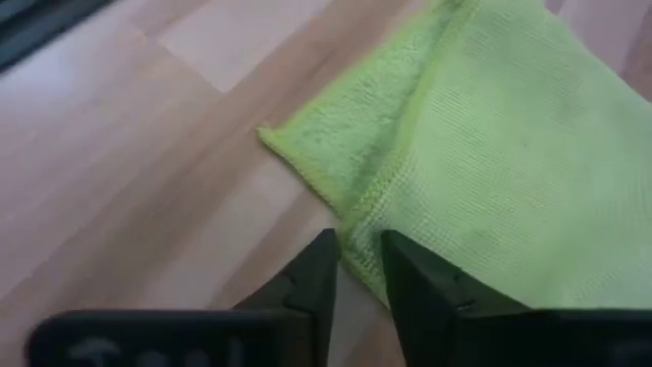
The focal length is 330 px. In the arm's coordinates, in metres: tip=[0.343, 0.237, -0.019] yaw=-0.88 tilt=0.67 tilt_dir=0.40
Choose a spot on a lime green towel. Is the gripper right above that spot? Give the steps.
Lime green towel: pixel (472, 146)
Going straight down, the gripper lands at: (359, 241)
Error right in the picture: about 0.044 m
Error up in the picture: about 0.036 m
Picture right, in the arm's axes = (cos(yaw), sin(yaw)) = (cos(-0.88), sin(-0.88)) = (0.637, -0.771)
Picture up, in the arm's axes = (-sin(yaw), cos(yaw)) = (0.771, 0.637)
Move = error right * picture right + error up * picture up = 0.044 * (0.637, -0.771) + 0.036 * (0.771, 0.637) = (0.056, -0.011) m
Goal = tip + move = (0.343, 0.237) + (0.056, -0.011) = (0.399, 0.226) m
Length of the move = sqrt(0.056^2 + (-0.011)^2) = 0.057 m
Lined up (within 0.02 m)? 0.057 >= 0.02, so no
